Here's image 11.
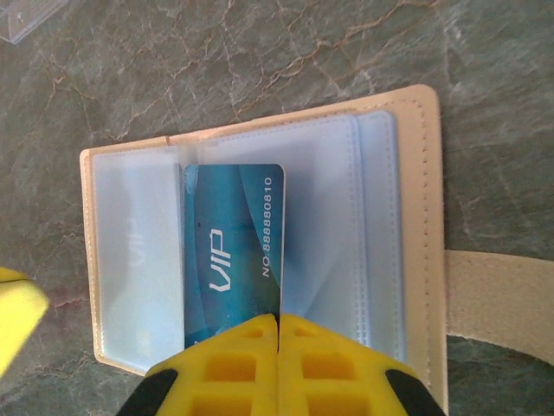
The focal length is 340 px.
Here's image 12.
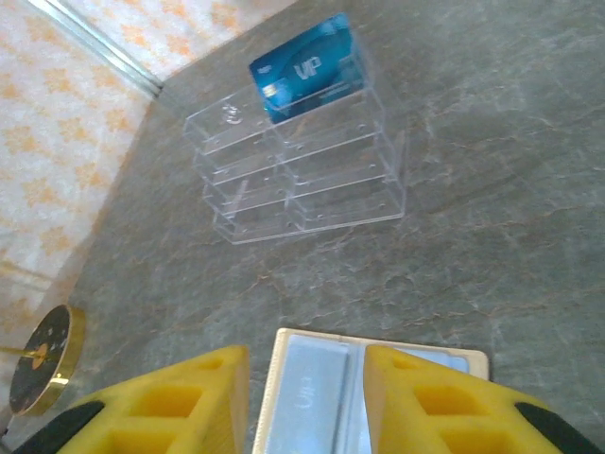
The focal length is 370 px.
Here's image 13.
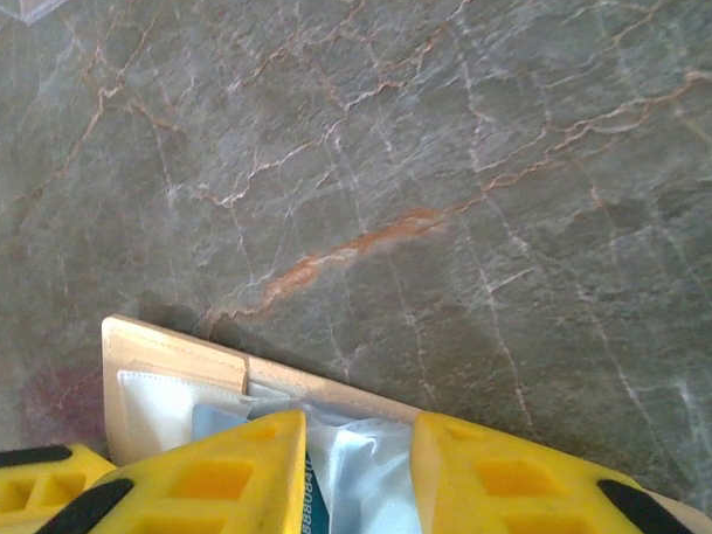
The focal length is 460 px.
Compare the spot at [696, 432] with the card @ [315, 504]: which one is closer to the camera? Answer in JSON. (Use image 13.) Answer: {"estimate": "spot at [696, 432]"}
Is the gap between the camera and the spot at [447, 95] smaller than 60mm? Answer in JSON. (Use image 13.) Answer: {"estimate": false}
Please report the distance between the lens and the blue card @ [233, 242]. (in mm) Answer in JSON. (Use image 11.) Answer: {"estimate_mm": 100}
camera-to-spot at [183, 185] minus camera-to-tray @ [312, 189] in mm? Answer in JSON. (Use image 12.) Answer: {"estimate_mm": 206}
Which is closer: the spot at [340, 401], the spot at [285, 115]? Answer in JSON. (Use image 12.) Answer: {"estimate": "spot at [340, 401]"}
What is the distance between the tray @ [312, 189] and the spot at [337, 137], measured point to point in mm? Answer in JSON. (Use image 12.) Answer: {"estimate_mm": 52}
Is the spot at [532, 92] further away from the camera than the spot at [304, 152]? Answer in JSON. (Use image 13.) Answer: {"estimate": false}
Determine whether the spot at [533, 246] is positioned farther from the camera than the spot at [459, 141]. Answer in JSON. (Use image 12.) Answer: {"estimate": false}
